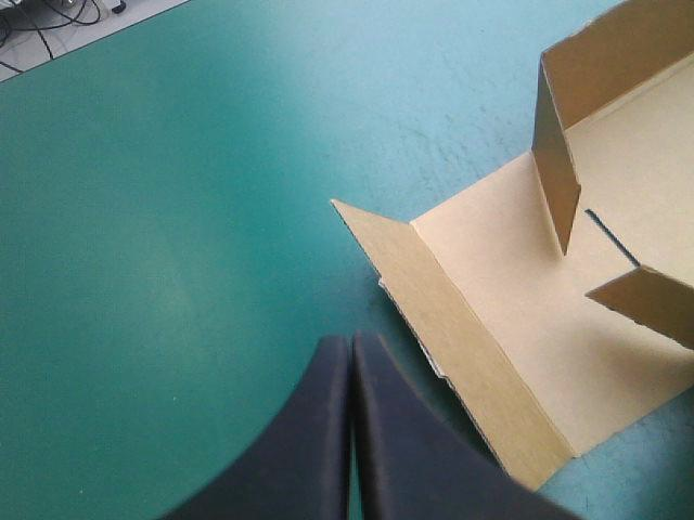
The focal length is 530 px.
Distance of the spot at pixel (609, 122) relative to the panel located at (488, 314)? In cm, please. Number only.

16.8

Please give distance of the spot at pixel (254, 430) from the spot at pixel (521, 404). In cm, please. Number only.

17.0

Guess how far the panel located at (488, 314) is from the lens. In cm, please. Number only.

35.1

I need to know if the spot at pixel (609, 122) is closer than 20 centimeters to the camera. Yes or no?

No.

farther from camera: the spot at pixel (166, 459) or the spot at pixel (317, 75)?

spot at pixel (317, 75)

What is the Euclidean distance between the spot at pixel (166, 459) and the spot at pixel (317, 75)? In cm, please. Number only.

32.7

